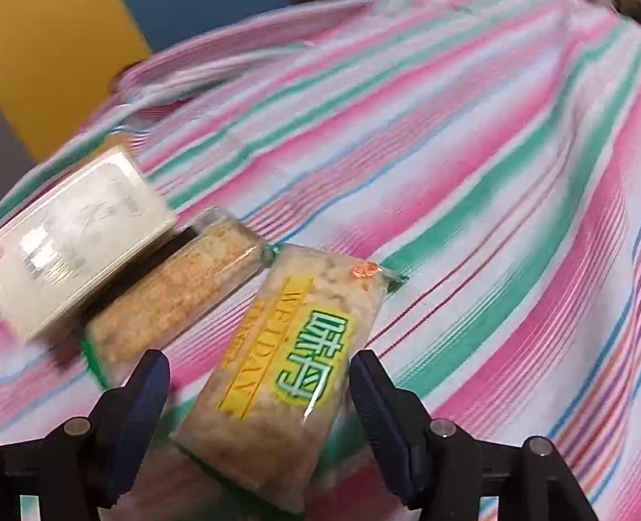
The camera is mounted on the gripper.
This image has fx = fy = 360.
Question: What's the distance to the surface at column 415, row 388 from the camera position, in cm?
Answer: 12.7cm

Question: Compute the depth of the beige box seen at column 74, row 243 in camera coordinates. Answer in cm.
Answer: 14.7cm

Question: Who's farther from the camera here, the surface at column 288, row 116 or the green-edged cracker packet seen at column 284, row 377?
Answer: the surface at column 288, row 116

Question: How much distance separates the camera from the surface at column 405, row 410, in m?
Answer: 0.085m

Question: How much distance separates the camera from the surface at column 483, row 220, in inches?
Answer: 6.5in

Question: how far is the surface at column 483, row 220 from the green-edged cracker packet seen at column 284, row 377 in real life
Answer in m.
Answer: 0.121m

